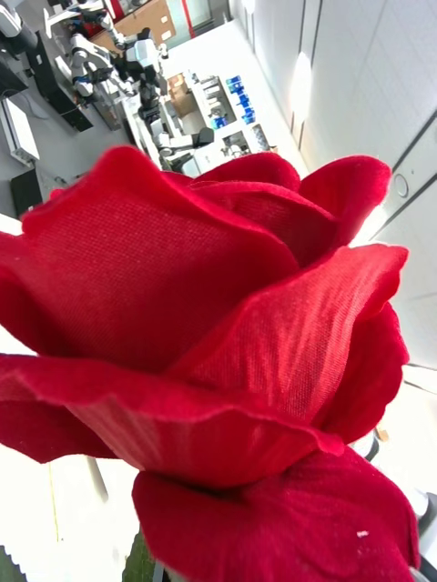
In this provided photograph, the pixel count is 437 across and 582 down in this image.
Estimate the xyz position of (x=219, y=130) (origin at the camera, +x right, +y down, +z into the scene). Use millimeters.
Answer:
(53, -2595, 5725)

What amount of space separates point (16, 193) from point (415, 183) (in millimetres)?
3218

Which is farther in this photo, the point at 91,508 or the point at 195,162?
the point at 195,162

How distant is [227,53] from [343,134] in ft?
10.346

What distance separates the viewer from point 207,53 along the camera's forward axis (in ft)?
19.804

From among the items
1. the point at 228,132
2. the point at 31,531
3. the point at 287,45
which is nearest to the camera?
the point at 31,531

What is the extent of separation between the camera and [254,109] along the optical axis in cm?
582.2

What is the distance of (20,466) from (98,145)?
14.607 ft

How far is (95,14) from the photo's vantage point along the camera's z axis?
3.277 metres

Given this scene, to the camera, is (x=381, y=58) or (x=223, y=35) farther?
(x=223, y=35)

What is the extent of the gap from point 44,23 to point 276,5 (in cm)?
284.7

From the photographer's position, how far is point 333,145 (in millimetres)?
4504

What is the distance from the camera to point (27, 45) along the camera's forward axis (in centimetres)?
231.0

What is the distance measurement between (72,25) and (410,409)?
6.138 meters

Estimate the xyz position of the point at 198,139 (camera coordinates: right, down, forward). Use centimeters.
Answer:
(-11.4, -93.9, 219.7)

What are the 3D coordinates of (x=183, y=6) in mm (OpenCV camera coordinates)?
(-556, -4794, 5929)

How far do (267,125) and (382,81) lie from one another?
283.3 centimetres

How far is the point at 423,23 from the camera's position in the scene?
2496 mm

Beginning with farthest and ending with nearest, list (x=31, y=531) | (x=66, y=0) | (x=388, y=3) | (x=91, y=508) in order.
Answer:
(x=388, y=3) → (x=66, y=0) → (x=91, y=508) → (x=31, y=531)

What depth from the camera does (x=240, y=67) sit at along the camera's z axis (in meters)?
5.927

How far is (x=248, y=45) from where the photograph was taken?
5947 mm

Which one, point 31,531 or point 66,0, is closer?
point 31,531

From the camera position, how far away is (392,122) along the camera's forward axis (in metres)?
3.215
